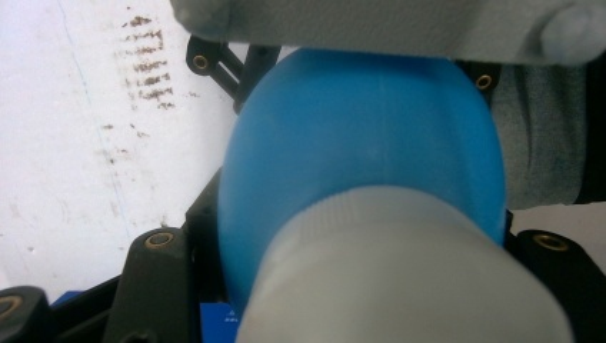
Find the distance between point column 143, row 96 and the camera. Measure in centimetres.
about 26.0 cm
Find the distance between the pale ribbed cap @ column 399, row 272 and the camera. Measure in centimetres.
about 5.7 cm
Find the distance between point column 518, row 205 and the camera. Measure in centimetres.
about 39.3 cm
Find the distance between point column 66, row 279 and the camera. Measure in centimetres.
about 33.1 cm
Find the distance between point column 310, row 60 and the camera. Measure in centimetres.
about 8.2 cm
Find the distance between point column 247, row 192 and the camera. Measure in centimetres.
about 8.7 cm
